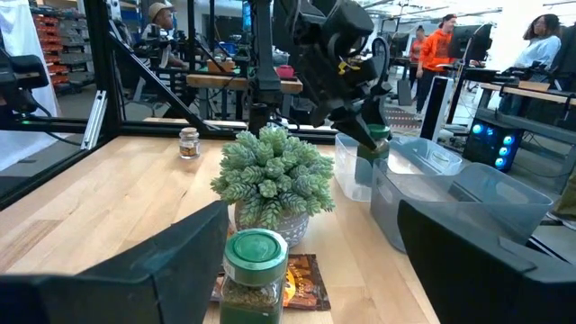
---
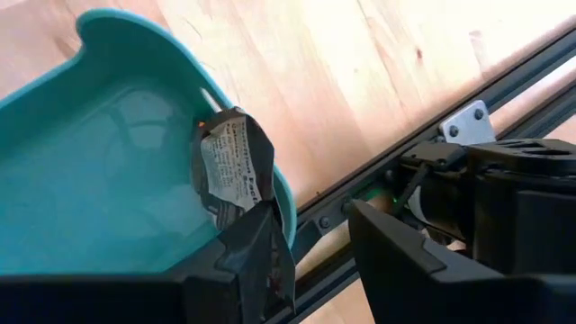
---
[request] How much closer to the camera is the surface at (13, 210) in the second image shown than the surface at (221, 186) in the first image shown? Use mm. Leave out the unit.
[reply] 159
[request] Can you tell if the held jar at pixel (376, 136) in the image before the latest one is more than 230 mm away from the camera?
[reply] yes
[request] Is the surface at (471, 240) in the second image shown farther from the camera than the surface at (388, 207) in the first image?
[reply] no
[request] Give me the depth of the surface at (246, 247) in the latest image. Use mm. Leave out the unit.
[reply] 68
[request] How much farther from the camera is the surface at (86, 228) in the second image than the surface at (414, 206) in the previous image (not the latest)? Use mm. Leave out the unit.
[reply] 100
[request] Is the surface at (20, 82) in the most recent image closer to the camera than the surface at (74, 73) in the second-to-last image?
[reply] yes
